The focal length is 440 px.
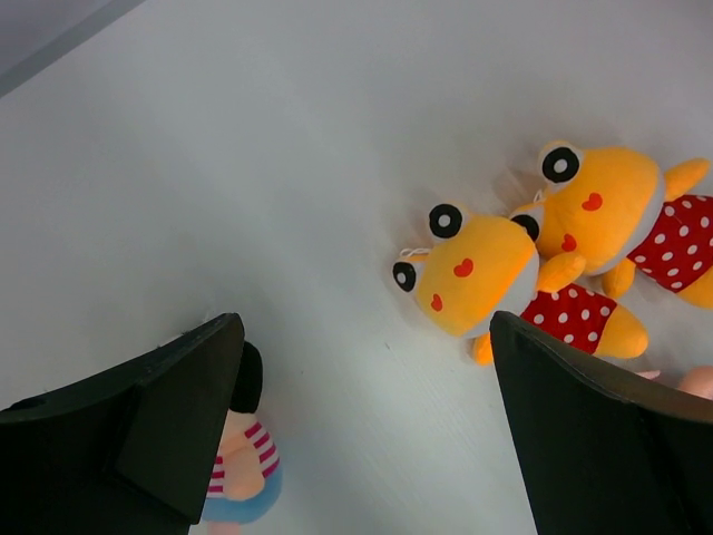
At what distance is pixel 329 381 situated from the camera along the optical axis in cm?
41.9

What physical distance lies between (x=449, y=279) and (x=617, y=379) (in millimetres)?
267

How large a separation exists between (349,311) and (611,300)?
233 mm

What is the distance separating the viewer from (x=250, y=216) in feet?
1.399

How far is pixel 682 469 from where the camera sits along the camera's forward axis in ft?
0.191

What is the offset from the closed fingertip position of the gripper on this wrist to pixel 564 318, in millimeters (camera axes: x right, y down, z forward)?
(168, 23, 212)

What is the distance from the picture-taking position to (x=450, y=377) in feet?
1.378

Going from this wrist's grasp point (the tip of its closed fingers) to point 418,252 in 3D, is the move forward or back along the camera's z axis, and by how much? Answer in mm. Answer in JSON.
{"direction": "forward", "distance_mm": 242}

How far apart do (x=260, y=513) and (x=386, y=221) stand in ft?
0.906

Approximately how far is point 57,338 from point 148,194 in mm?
165

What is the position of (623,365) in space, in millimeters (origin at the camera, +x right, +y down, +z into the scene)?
(254, 94, 420)

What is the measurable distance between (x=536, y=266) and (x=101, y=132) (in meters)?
0.429

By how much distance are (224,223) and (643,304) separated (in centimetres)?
41.9

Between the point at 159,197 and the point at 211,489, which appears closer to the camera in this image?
the point at 211,489

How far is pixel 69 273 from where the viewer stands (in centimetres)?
42.2

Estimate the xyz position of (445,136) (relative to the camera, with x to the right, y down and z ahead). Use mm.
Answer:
(82, -131, 432)

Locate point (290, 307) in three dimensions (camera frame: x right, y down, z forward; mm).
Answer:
(-70, 38, 423)

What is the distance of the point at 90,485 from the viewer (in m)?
0.069

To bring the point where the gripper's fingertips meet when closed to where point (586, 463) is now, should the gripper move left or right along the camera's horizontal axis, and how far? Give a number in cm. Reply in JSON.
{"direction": "right", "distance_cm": 4.3}

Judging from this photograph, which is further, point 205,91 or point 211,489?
point 205,91

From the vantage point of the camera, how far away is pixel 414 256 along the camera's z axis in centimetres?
39.2

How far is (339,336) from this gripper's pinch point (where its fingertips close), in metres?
0.277

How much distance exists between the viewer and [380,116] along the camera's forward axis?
1.419 ft

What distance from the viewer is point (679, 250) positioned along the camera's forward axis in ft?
1.209
